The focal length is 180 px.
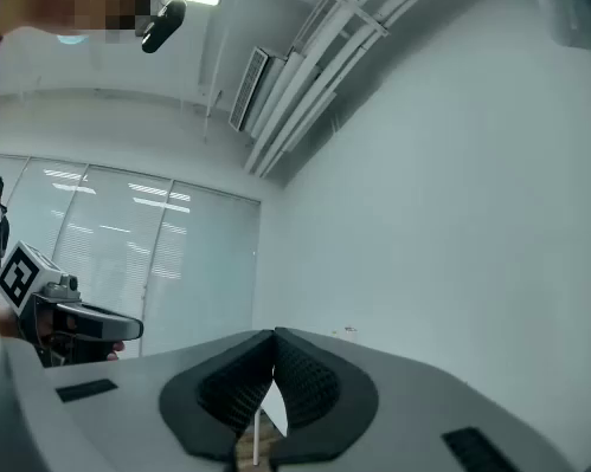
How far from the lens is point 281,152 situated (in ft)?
6.522

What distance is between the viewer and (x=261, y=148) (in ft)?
6.377

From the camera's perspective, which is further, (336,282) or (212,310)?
(212,310)

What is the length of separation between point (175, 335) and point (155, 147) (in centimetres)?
224.7

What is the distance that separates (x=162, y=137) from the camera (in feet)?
6.035

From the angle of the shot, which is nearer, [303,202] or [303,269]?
[303,269]

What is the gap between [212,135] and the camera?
222.1 cm

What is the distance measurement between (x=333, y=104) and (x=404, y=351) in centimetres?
227.5

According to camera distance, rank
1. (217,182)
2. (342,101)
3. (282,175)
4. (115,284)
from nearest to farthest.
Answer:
(115,284)
(342,101)
(217,182)
(282,175)

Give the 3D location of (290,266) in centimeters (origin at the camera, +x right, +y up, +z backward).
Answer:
(-4.8, -32.5, -187.0)

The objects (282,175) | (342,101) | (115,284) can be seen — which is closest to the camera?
(115,284)

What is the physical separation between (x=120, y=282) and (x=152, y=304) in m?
0.395

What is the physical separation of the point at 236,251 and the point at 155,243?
870 mm

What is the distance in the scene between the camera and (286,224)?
2192mm

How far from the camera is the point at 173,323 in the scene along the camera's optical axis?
4.523ft

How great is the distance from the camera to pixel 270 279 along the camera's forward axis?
201.9cm

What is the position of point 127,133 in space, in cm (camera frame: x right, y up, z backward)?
(-218.7, 140.8, -159.6)

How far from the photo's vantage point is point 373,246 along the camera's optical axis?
3.417 feet

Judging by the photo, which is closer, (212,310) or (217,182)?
(212,310)

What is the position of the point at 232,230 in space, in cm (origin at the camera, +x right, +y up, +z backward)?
(-72.4, 7.1, -198.7)

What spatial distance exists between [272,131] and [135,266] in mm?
1994

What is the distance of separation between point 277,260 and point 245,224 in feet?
1.940

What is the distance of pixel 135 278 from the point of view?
1312 millimetres
